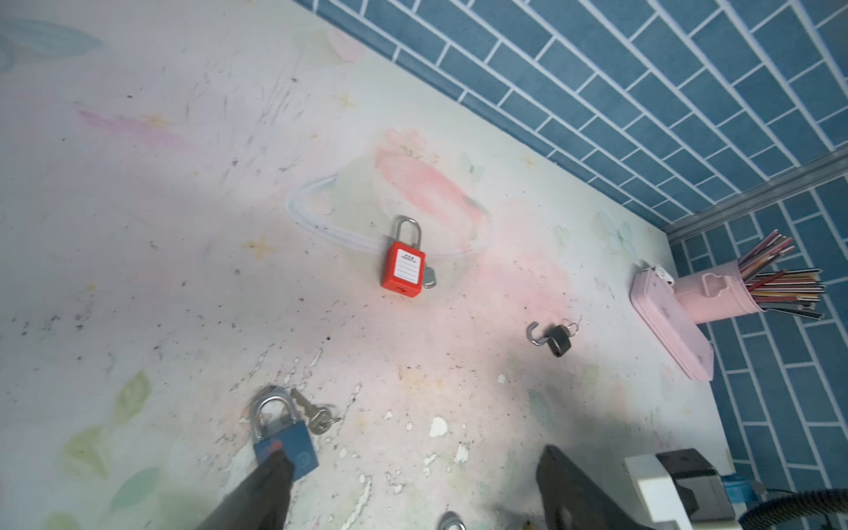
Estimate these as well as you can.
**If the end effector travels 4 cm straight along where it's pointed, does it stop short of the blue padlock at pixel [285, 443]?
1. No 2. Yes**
2.

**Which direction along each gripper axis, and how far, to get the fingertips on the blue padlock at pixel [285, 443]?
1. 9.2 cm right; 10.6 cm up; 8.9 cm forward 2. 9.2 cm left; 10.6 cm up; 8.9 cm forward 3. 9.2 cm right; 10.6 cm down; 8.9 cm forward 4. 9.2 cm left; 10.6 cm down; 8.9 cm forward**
4.

